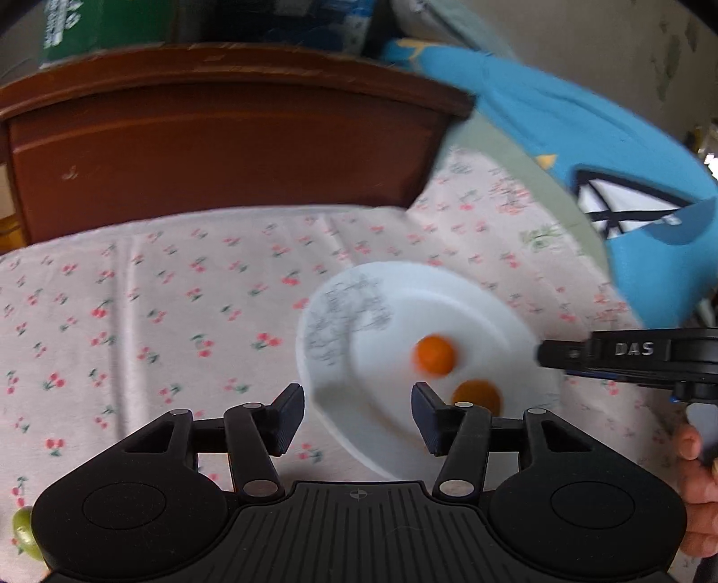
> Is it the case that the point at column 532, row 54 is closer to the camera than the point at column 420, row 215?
No.
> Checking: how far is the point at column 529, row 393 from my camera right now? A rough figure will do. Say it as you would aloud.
Two hundred forty-two millimetres.
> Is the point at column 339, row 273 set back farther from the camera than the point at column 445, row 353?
Yes.
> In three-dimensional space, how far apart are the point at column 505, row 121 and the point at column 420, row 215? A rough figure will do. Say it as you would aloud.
One hundred fifty-two millimetres.
